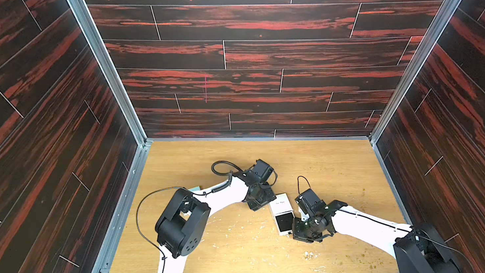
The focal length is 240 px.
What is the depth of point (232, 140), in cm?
121.6
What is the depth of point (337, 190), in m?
1.039
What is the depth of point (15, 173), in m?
0.579
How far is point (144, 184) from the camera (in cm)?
106.5
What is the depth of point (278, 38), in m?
0.855
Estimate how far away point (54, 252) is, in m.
0.705
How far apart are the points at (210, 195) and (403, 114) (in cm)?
94.1
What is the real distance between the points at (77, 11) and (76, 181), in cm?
54.6
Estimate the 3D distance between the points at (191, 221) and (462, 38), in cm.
95.6
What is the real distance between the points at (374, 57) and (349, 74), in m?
0.098
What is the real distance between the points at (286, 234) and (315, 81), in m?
0.621
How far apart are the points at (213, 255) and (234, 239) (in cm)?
9.4
